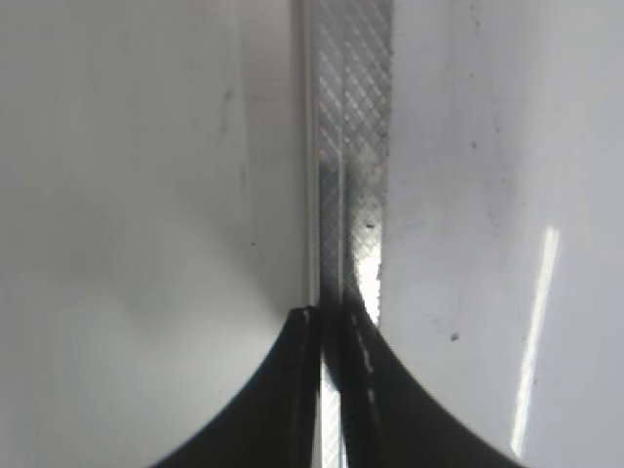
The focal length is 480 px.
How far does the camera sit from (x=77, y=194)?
10.5 cm

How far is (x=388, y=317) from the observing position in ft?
0.40

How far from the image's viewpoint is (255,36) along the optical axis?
3.84 inches

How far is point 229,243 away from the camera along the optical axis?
11.4 centimetres

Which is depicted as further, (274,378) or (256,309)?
(256,309)

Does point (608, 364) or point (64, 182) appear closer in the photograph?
point (64, 182)

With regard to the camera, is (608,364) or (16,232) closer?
(16,232)

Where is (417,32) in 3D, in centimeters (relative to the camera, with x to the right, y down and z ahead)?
(2.2, -3.8, 9.9)

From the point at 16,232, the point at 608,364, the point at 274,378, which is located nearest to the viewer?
the point at 274,378

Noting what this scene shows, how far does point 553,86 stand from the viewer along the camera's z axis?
109 mm

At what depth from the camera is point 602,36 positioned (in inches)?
4.23

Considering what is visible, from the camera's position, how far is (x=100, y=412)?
0.12 metres

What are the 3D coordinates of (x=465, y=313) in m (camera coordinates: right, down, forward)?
(0.040, 0.025, 0.125)

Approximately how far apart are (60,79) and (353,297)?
0.08m

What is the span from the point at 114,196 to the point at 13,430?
69mm

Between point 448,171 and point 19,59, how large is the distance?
92mm

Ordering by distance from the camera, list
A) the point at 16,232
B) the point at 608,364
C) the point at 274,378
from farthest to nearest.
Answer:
the point at 608,364
the point at 16,232
the point at 274,378

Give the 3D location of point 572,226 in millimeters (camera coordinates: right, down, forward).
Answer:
(66, 2, 123)

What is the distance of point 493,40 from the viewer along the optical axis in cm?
10.2

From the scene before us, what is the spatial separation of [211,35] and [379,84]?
0.119 feet

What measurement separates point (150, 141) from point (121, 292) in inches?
1.47

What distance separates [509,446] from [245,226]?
106 millimetres

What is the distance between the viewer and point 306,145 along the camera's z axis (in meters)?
0.11
